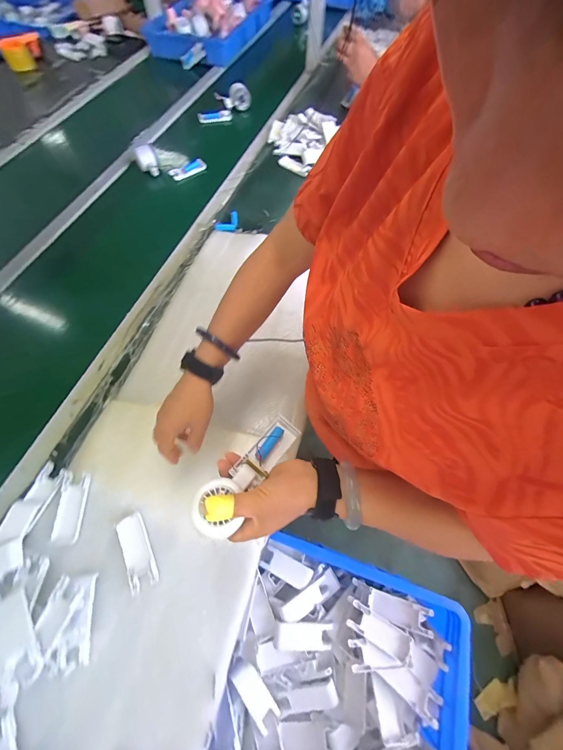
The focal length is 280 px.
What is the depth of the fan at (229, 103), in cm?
98.3
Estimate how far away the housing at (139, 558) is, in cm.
43.5
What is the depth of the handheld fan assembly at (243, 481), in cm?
33.9
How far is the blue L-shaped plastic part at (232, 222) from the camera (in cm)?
75.3
